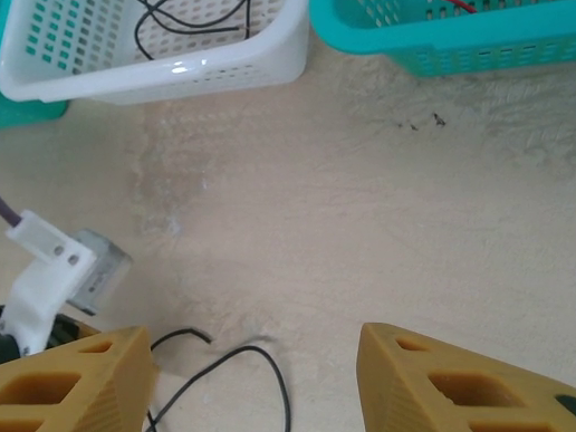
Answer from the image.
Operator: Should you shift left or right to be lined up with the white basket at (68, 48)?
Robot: Left.
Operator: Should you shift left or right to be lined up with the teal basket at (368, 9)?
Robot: Right.
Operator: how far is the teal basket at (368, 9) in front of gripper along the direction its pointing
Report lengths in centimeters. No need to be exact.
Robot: Around 22 centimeters.
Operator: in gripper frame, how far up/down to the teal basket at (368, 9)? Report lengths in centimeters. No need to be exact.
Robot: Up: 5 centimeters.
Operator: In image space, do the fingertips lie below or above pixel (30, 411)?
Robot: Above.
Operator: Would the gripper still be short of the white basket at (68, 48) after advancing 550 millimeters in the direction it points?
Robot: No.
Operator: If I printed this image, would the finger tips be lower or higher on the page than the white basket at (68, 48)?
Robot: Lower.
